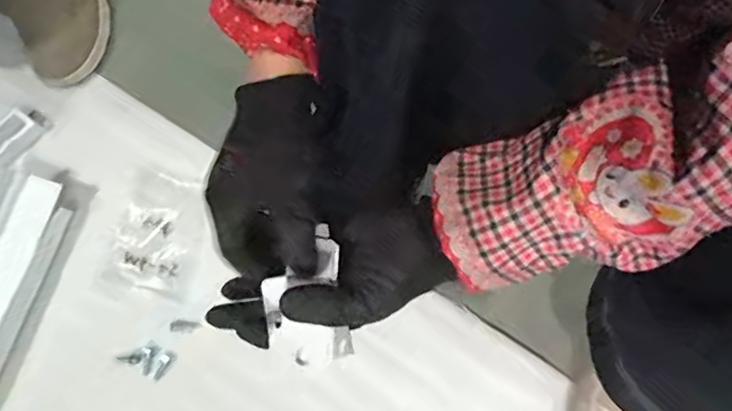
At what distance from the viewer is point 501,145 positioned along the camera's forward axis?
34.9 centimetres

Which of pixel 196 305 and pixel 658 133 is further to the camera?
pixel 196 305

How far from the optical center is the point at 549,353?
56.3 cm

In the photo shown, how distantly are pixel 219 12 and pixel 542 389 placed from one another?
1.556 ft

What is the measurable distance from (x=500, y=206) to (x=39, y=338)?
1.733 ft

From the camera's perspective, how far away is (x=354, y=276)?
0.334 m

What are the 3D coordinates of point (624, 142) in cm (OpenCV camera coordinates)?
(13.4, -3.3, 27.6)

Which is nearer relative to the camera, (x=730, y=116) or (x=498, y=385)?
(x=730, y=116)

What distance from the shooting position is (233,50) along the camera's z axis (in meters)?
0.841

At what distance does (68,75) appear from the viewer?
62.5cm

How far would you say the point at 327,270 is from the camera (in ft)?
1.136

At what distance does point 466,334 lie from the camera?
58.0 centimetres

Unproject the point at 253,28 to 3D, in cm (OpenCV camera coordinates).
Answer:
(-6.3, -9.9, 29.9)

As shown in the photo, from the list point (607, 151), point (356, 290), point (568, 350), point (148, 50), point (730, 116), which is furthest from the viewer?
point (148, 50)

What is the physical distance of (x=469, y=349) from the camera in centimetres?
57.7

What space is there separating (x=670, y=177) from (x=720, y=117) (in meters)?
0.034

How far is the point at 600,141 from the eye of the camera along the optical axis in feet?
0.943

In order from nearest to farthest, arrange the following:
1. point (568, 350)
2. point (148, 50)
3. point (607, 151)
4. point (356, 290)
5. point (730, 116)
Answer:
point (730, 116), point (607, 151), point (356, 290), point (568, 350), point (148, 50)

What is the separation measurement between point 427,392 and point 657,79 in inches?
15.92

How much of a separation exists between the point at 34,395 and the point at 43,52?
0.381m

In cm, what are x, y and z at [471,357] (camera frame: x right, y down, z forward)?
(11.4, 16.4, 57.5)

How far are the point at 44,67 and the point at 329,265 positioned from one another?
18.53 inches

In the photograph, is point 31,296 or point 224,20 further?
point 31,296
